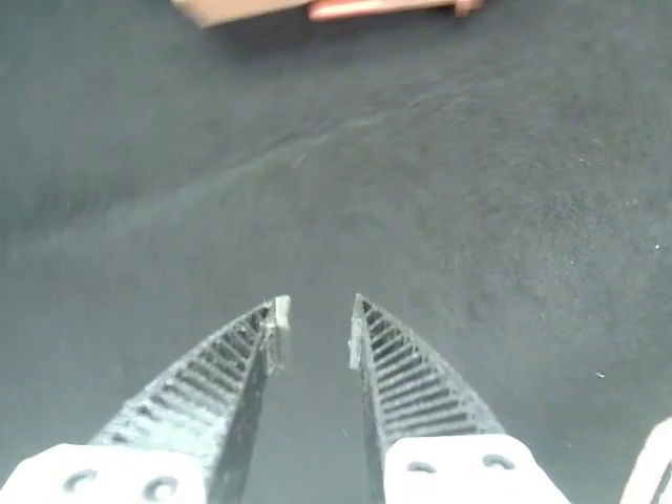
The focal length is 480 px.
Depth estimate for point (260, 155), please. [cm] 21.5 cm
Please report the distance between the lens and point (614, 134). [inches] 8.3 in
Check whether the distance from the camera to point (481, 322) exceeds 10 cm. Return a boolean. True
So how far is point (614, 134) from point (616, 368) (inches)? 4.2 in
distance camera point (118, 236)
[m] 0.221 m
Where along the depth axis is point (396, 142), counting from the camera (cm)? 21.3 cm
